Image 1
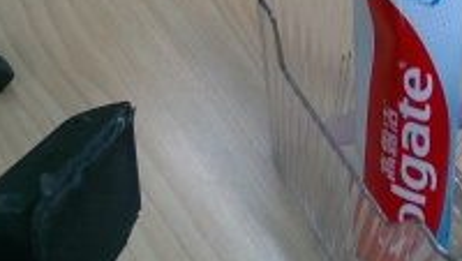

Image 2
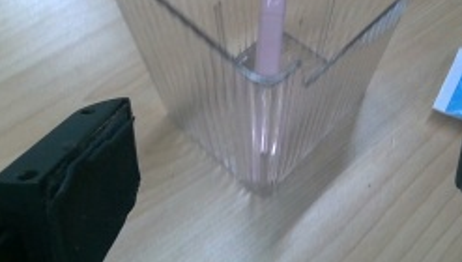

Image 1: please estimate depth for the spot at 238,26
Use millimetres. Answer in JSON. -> {"answer_mm": 301}
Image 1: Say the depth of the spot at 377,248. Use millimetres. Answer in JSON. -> {"answer_mm": 159}
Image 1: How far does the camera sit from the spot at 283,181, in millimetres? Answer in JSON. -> {"answer_mm": 244}
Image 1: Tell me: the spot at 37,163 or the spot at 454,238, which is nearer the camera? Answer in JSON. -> {"answer": "spot at 37,163"}
